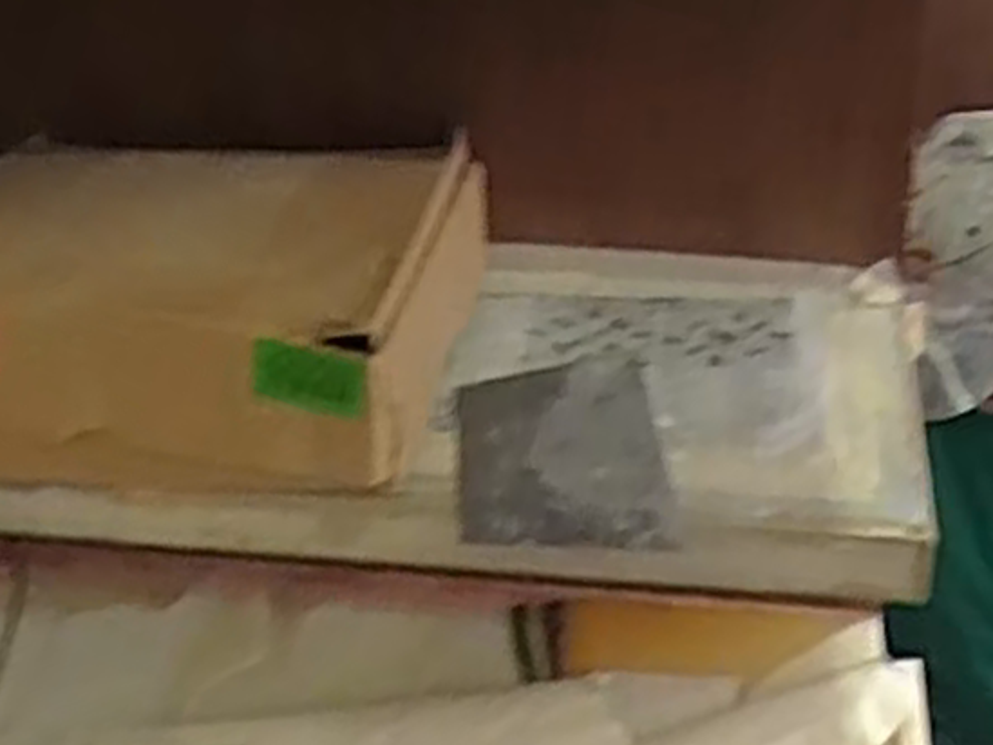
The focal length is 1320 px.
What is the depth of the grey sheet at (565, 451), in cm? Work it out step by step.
Endpoints: (456, 451), (664, 453)
True size ≈ 9.9 cm
Size in the image = sqrt((664 - 456)^2 + (453 - 451)^2) = 208 px
Distance = focal length * true size / size in the image = 1320 * 9.9 / 208 = 62.8 cm
